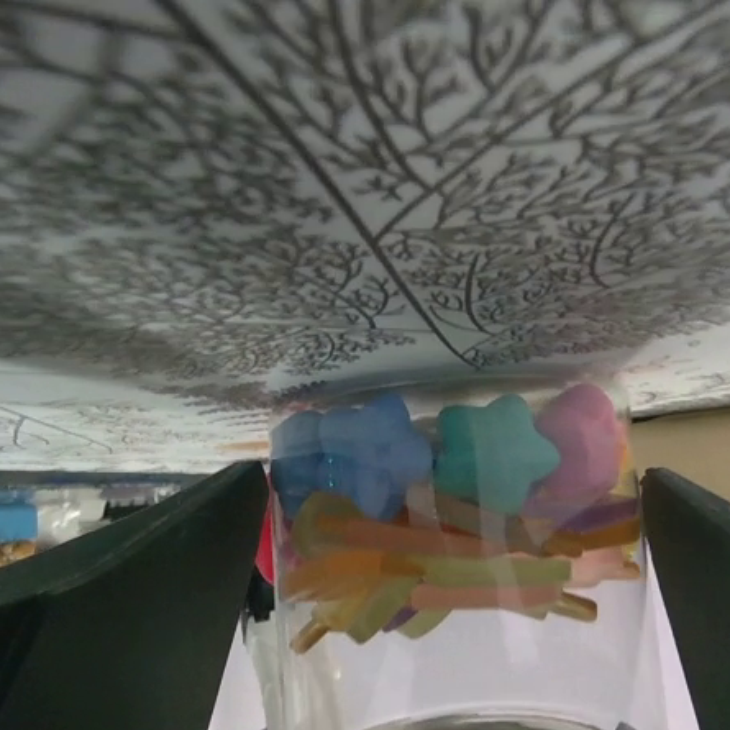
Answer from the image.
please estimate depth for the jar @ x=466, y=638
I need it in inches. Approximately 4.8 inches
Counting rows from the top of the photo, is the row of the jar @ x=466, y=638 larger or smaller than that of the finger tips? Larger
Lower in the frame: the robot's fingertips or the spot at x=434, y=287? The robot's fingertips
